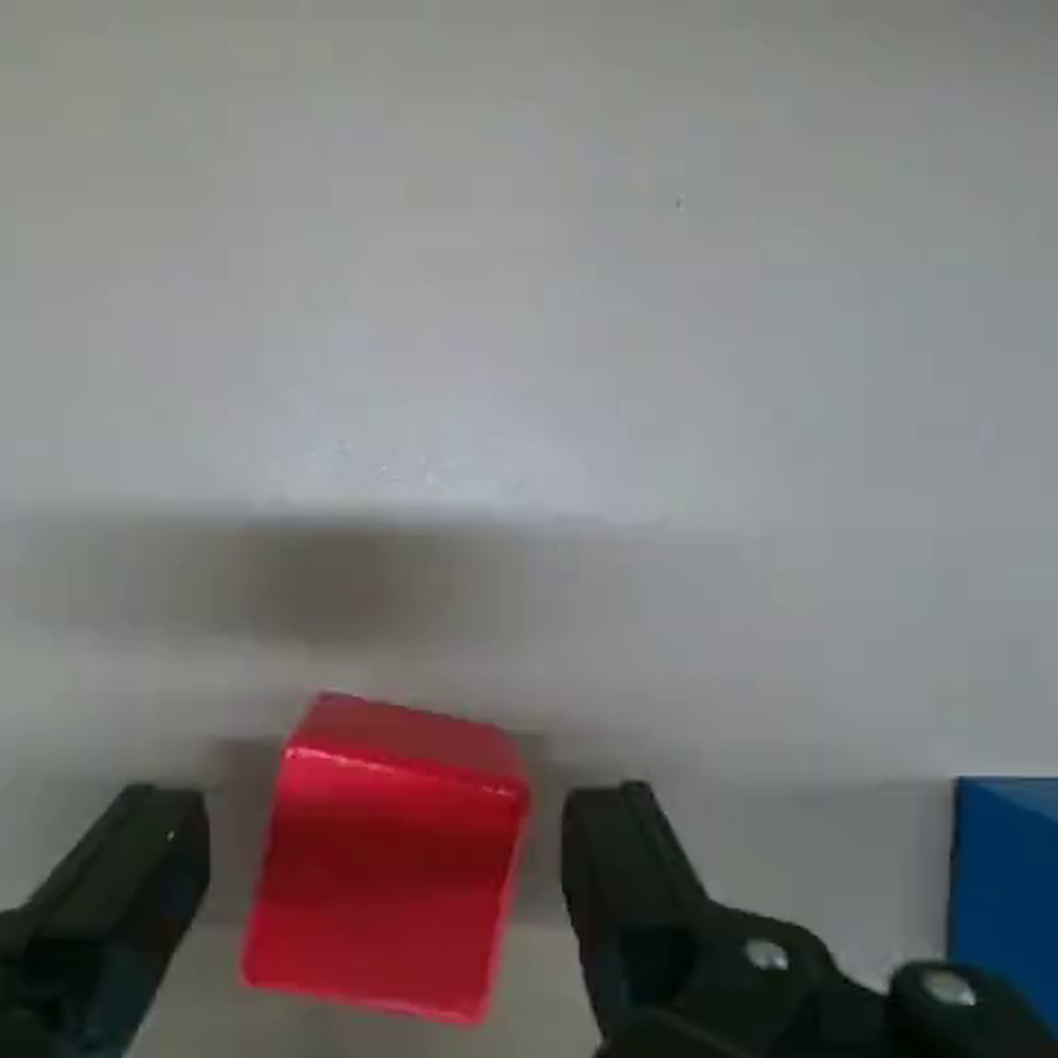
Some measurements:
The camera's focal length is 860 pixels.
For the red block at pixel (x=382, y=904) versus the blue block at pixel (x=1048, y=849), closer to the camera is the red block.
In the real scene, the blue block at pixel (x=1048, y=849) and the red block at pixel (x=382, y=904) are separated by 14.9cm, point to point.
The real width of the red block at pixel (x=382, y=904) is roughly 4.8cm.
